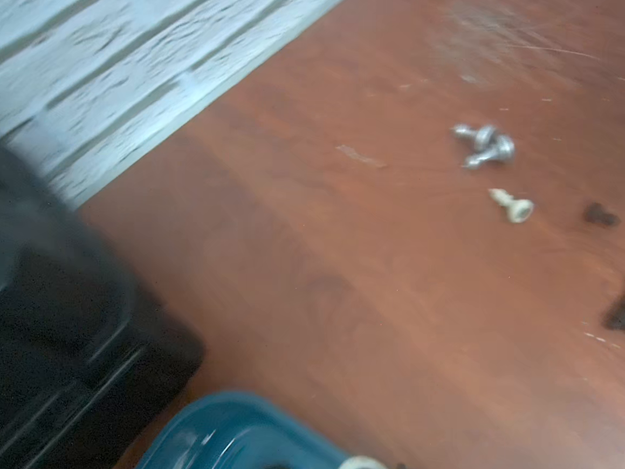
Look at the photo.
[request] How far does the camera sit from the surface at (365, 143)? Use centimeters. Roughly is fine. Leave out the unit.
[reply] 38
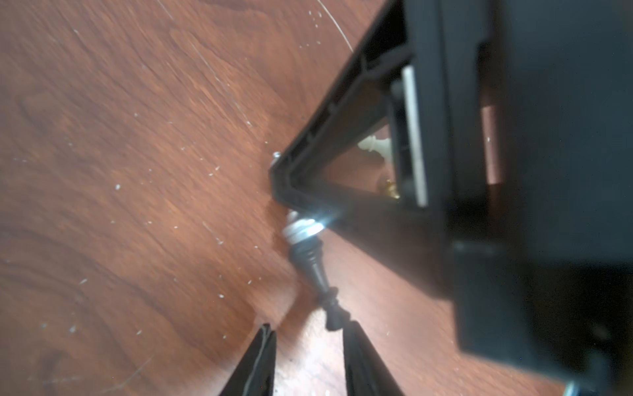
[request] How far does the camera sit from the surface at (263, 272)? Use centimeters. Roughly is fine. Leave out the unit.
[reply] 11
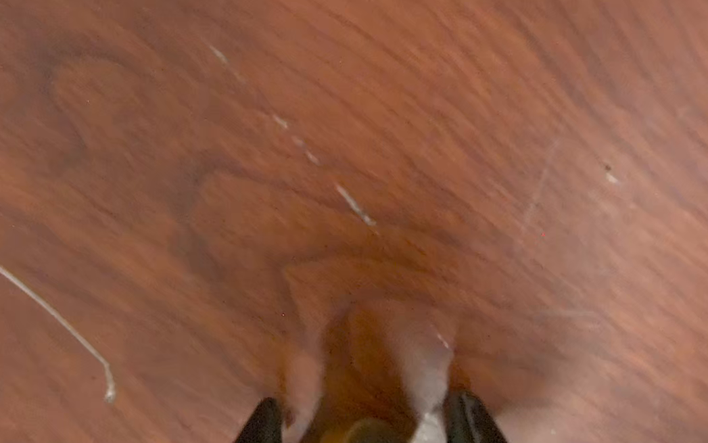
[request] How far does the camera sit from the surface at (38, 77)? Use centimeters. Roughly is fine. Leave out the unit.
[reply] 8
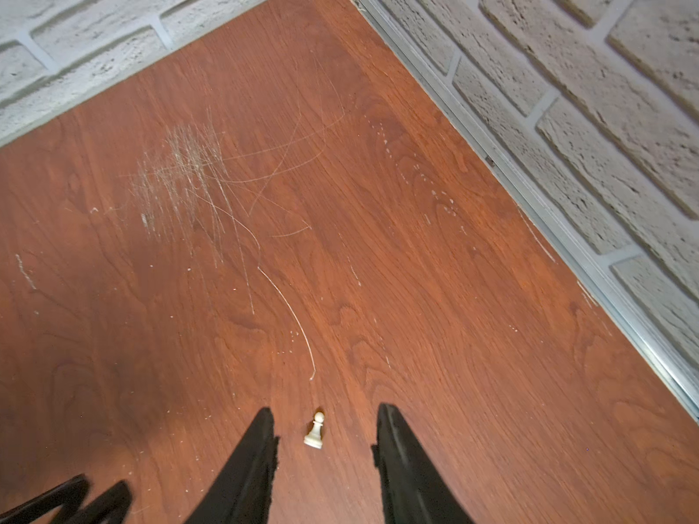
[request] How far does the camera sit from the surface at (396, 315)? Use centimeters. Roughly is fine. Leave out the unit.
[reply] 28
